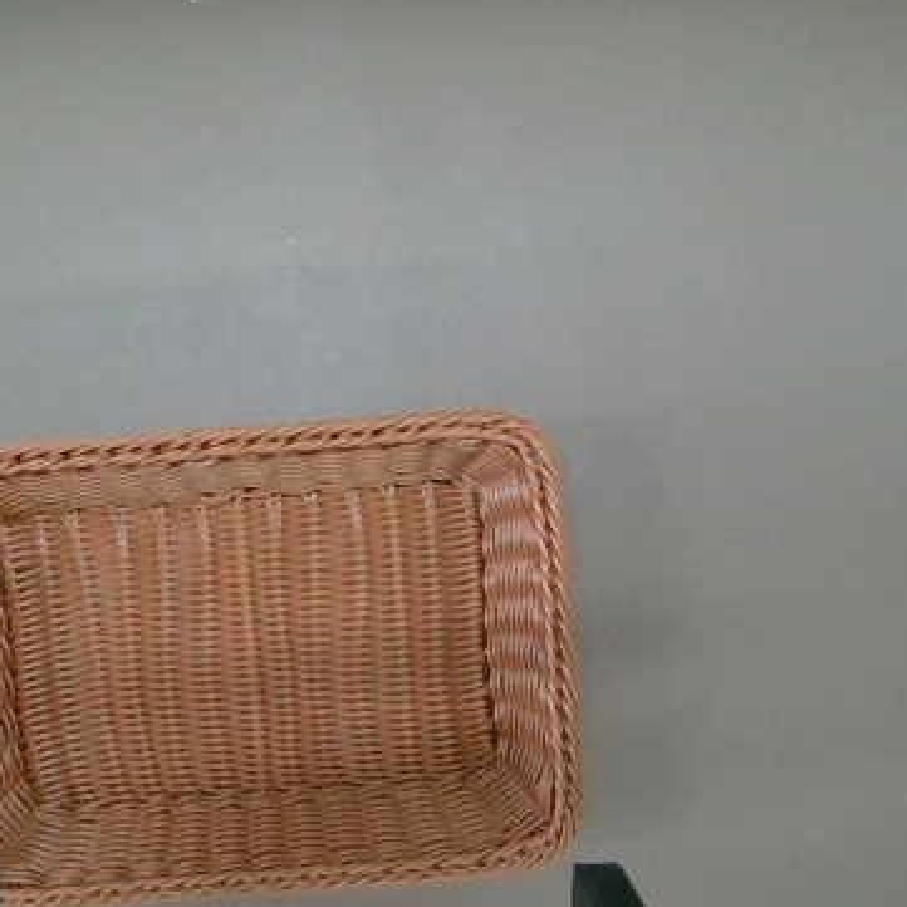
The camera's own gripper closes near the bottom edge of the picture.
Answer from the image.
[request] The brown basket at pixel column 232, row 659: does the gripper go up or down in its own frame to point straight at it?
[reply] down
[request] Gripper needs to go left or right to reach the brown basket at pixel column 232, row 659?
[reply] left
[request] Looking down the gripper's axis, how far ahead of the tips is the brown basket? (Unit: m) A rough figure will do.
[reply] 0.39
